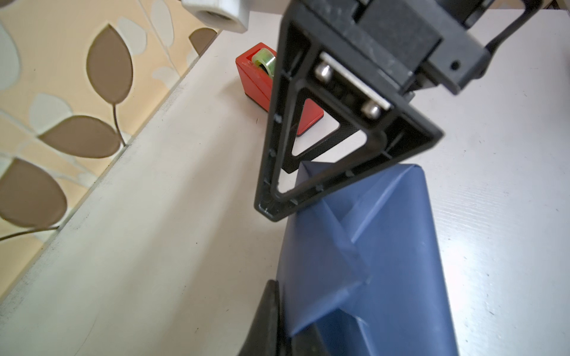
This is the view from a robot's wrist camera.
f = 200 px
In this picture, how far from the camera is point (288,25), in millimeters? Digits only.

65

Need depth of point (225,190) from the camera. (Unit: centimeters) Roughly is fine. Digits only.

29

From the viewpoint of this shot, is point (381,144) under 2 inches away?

no

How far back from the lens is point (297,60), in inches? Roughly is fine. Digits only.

3

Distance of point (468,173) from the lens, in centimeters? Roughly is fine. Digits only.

25

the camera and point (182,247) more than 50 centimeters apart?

no

